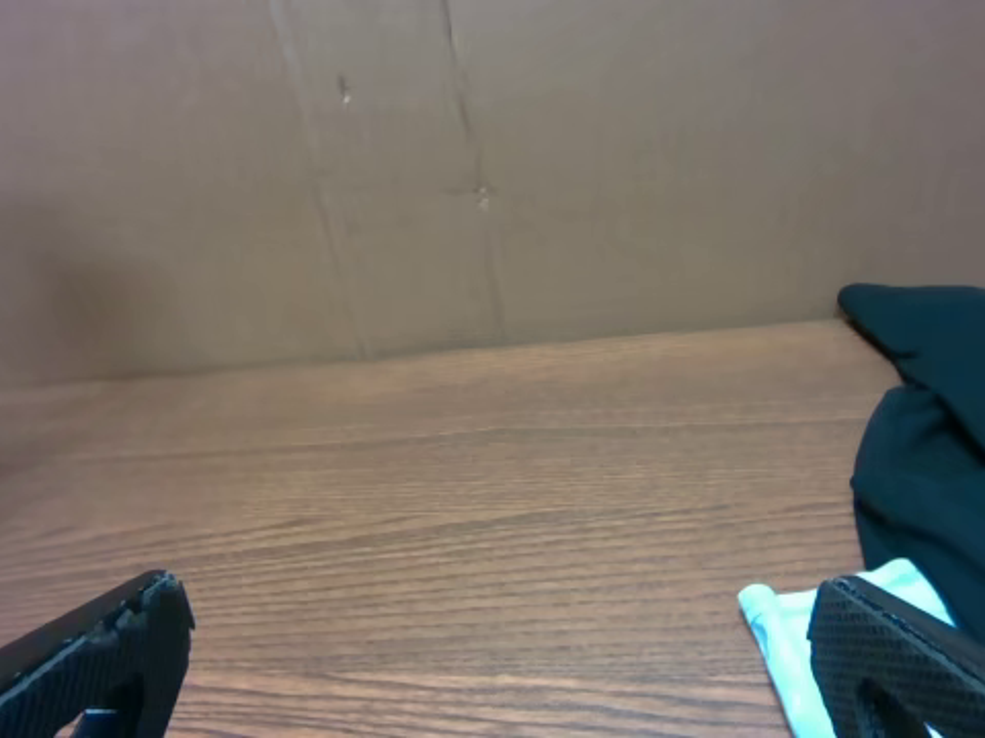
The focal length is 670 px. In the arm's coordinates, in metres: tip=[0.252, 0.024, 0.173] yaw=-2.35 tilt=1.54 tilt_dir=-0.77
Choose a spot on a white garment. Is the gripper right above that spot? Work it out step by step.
White garment: at (776, 613)
Spot straight below the gripper: below the image
Offset right in the image ≈ 0.101 m
Offset up in the image ≈ 0.153 m
Image right, in the arm's axes = (cos(yaw), sin(yaw)) = (cos(-2.35), sin(-2.35)) = (-0.703, -0.711)
Image up, in the arm's axes = (-sin(yaw), cos(yaw)) = (0.711, -0.703)
Move = offset right × image right + offset up × image up = 0.101 × (-0.703, -0.711) + 0.153 × (0.711, -0.703) = (0.038, -0.179) m
Goal = tip + move = (0.252, 0.024) + (0.038, -0.179) = (0.290, -0.155) m
Distance to move = √(0.038² + (-0.179)²) = 0.183 m
Lined up (within 0.02 m)? 0.183 ≥ 0.02, so no
